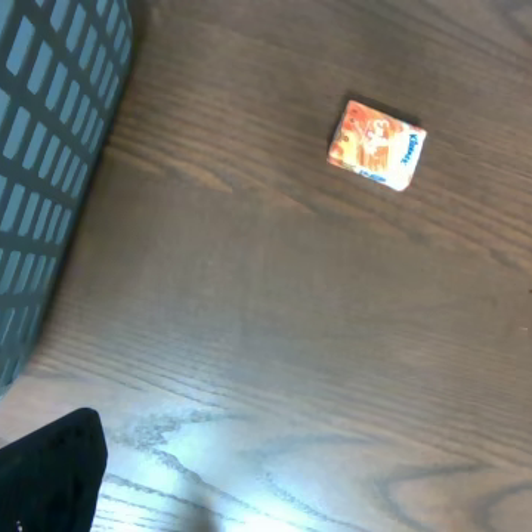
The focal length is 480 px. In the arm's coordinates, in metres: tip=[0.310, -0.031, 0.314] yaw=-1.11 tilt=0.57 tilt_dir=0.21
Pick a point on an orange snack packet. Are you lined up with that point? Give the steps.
Orange snack packet: at (377, 142)
Spot straight below the gripper: (267, 341)
Error right in the image ≈ 0.090 m
Error up in the image ≈ 0.172 m
Image right, in the arm's axes = (cos(yaw), sin(yaw)) = (cos(-1.11), sin(-1.11)) = (0.445, -0.896)
Image up, in the arm's axes = (-sin(yaw), cos(yaw)) = (0.896, 0.445)
Move = error right × image right + error up × image up = 0.090 × (0.445, -0.896) + 0.172 × (0.896, 0.445) = (0.194, -0.004) m
New position = tip + move = (0.310, -0.031) + (0.194, -0.004) = (0.504, -0.035) m
Distance to move = √(0.194² + (-0.004)²) = 0.194 m
Lined up (within 0.02 m)? 0.194 ≥ 0.02, so no
